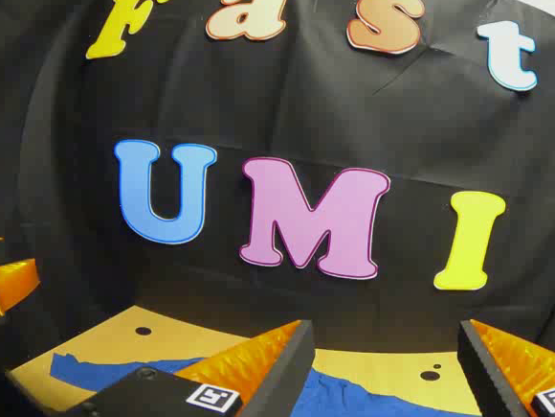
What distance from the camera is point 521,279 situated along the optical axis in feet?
2.159

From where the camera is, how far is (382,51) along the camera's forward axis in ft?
2.270

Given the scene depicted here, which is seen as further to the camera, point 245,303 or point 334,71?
point 245,303

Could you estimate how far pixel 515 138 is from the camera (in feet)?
2.050

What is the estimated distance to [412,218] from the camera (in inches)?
27.89

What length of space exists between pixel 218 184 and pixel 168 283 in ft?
1.318

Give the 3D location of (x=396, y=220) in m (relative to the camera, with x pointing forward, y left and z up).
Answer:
(0.718, -0.293, -0.038)

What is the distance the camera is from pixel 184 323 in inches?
37.88

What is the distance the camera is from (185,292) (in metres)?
0.911

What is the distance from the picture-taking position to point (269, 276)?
823 mm

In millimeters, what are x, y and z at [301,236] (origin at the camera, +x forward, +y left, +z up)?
(769, -60, -79)

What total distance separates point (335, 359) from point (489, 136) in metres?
0.839

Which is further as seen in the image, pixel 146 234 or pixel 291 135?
pixel 146 234

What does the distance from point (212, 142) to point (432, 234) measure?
0.636 meters

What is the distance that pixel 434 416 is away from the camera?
464 millimetres

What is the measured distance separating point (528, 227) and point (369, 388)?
667 mm

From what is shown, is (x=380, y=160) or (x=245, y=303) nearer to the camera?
(x=380, y=160)

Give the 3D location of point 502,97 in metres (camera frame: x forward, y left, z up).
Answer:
(0.621, -0.598, 0.353)

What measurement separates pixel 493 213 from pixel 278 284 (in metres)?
0.622

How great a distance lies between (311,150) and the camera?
2.455ft

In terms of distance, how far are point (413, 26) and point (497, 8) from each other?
34.8cm
